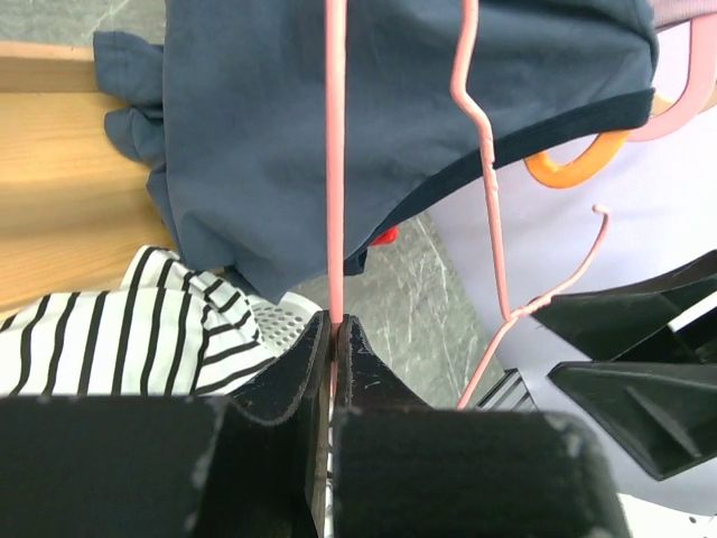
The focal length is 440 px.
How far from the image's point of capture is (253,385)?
85 mm

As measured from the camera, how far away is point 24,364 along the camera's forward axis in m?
0.27

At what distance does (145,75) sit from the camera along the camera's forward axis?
39.1 centimetres

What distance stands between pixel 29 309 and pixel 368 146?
0.817 ft

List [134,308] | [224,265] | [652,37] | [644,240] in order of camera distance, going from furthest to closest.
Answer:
1. [644,240]
2. [224,265]
3. [134,308]
4. [652,37]

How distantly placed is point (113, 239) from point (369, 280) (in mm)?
328

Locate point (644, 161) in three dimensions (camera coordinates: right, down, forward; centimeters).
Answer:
(38.5, -14.7, 58.1)

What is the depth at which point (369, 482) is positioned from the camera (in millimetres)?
30

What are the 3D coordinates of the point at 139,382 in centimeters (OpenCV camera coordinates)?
(-14.5, 7.4, 29.0)

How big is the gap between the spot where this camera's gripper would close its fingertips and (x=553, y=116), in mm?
152

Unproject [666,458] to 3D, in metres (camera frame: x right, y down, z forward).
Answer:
(0.160, 0.097, 0.225)

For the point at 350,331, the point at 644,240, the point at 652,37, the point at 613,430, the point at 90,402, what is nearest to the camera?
the point at 90,402

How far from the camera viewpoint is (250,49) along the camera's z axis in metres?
0.32

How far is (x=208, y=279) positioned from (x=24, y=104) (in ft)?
0.81

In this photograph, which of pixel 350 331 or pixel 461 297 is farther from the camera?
pixel 461 297

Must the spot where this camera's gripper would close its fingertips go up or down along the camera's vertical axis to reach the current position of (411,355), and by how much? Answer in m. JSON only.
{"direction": "down", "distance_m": 0.102}

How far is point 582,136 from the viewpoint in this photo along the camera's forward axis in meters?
0.21

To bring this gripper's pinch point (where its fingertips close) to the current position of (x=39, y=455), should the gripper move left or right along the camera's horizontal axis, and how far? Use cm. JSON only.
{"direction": "left", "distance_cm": 1.7}

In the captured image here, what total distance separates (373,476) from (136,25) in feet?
2.08

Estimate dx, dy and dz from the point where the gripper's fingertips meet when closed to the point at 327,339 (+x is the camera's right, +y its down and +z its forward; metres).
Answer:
(-0.002, 0.000, -0.033)

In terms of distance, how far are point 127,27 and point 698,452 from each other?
0.65 m

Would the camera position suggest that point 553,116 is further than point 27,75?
No

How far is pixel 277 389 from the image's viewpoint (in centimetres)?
8.2

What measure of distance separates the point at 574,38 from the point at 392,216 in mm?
136

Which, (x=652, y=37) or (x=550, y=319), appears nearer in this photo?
(x=652, y=37)

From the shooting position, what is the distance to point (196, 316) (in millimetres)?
318

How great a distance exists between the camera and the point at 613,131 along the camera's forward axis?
8.15 inches
